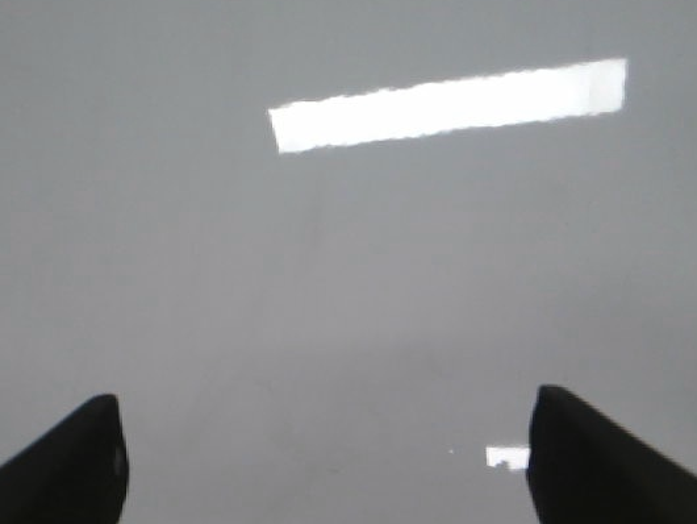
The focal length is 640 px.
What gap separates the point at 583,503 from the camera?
9.9 cm

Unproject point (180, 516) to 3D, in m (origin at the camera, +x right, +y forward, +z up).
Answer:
(-0.087, 0.333, -0.131)

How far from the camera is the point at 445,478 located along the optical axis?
32.5 centimetres

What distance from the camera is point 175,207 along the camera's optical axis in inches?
14.44

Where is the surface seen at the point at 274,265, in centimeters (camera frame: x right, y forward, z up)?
(-4.1, 35.4, -0.2)

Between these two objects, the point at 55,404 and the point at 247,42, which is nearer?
the point at 55,404

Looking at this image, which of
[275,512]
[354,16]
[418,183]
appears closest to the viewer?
[275,512]

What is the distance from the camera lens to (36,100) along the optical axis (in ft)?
1.285

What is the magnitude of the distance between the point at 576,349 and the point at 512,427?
51 millimetres

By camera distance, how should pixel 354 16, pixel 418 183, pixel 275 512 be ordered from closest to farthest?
pixel 275 512 < pixel 418 183 < pixel 354 16

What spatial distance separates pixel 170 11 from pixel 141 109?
66 mm

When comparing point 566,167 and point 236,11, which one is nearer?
point 566,167

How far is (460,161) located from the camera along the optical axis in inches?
14.01

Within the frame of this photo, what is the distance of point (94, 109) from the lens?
386 millimetres

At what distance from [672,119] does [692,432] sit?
0.161 meters

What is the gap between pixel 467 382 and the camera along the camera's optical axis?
0.332 meters

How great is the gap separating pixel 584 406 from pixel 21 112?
0.388m

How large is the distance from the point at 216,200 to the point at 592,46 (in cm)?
22.6

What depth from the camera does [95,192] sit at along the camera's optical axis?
374mm

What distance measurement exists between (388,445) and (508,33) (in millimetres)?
236

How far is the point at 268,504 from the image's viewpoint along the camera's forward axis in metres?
0.330

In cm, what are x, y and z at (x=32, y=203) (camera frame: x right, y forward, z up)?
(-18.6, 37.7, 3.4)

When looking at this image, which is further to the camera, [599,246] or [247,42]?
[247,42]
